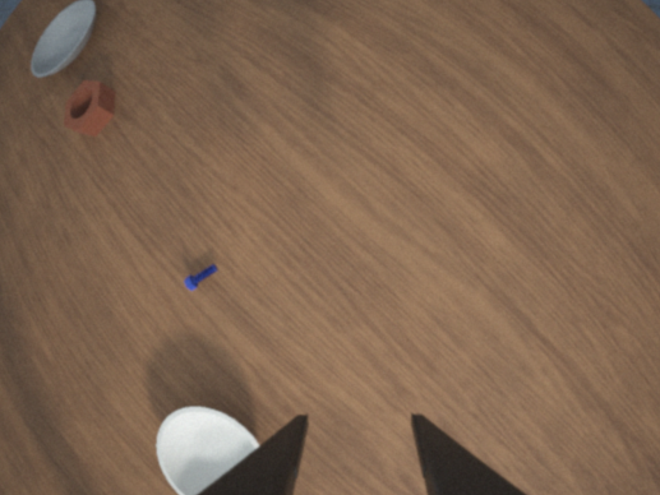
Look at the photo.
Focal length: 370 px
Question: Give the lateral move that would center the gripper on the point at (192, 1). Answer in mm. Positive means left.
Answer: 132

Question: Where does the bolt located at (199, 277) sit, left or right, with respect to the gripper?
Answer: left

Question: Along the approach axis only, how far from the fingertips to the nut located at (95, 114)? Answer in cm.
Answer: 10.0

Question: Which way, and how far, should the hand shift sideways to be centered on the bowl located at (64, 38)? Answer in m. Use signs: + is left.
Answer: 0.284

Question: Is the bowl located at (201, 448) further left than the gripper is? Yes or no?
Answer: yes

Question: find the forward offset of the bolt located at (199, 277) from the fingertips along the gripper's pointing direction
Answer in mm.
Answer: 81

